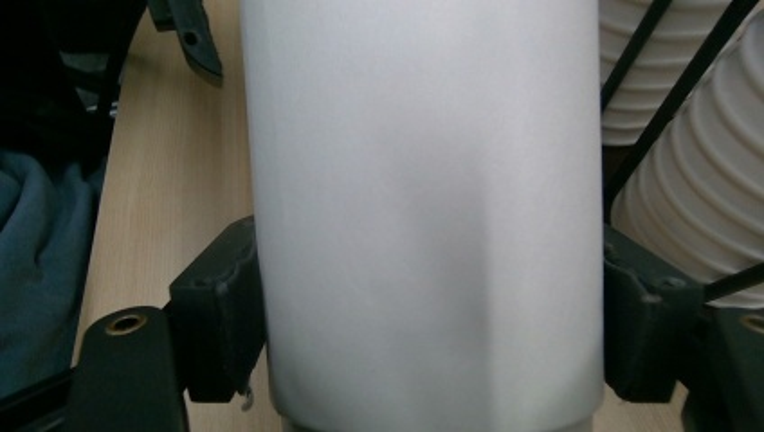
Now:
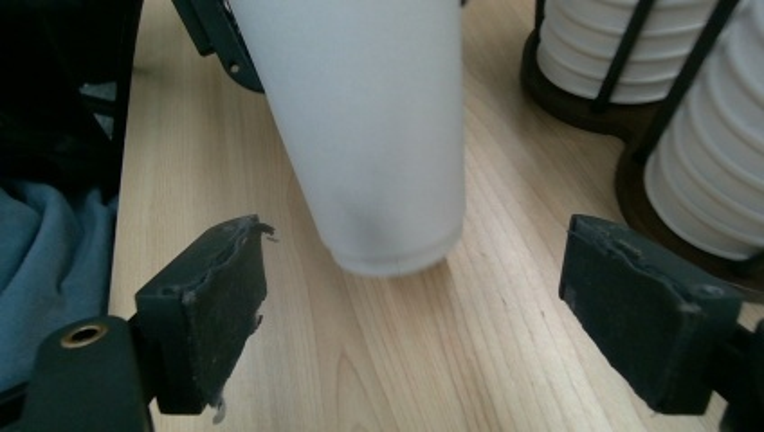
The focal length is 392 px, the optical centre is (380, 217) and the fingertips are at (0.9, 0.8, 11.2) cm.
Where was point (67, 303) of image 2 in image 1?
[44, 276]
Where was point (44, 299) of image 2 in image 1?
[21, 270]
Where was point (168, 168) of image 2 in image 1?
[159, 152]
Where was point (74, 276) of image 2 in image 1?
[52, 249]
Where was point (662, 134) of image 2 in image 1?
[647, 150]
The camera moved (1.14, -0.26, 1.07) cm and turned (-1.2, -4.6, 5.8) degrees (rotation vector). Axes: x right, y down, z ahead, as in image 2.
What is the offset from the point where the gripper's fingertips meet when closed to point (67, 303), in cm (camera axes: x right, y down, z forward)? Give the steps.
Match in image 1: (44, 276)
Lens distortion: small
Corrected for the turn = (44, 276) rotated by (1.2, 4.6, -5.8) degrees = (103, 294)
Shift in x = 103 − 67 = 36 px
Pixels from centre = 103 − 380 = -277 px
Depth = (focal length × move right − pixels from centre × move ahead) ÷ shift = (392 × 1.14 − (-277) × 1.07) ÷ 36 = (446.88 − (-296.39)) ÷ 36 = 743.27 ÷ 36 = 20.6 cm
Right of the camera ≈ -16.6 cm
Down from the camera ≈ 4.6 cm
From the fingertips = (right, down, depth) − fingertips = (-16.6, 4.6, 20.6) − (0.9, 0.8, 11.2) = (-17.5, 3.8, 9.4) cm
Would the fingertips close on that exact spot? no
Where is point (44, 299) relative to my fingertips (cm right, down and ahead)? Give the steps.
Match in image 1: (21, 270)
Lens distortion: small
Corrected for the turn = (21, 270) rotated by (1.2, 4.6, -5.8) degrees = (82, 291)
Shift in x = 82 − 44 = 38 px
Pixels from centre = 82 − 380 = -298 px
Depth = (focal length × move right − pixels from centre × move ahead) ÷ shift = (392 × 1.14 − (-298) × 1.07) ÷ 38 = (446.88 − (-318.86)) ÷ 38 = 765.74 ÷ 38 = 20.2 cm
Right of the camera ≈ -17.5 cm
Down from the camera ≈ 4.3 cm
From the fingertips = (right, down, depth) − fingertips = (-17.5, 4.3, 20.2) − (0.9, 0.8, 11.2) = (-18.4, 3.5, 9.0) cm
Would the fingertips close on that exact spot? no
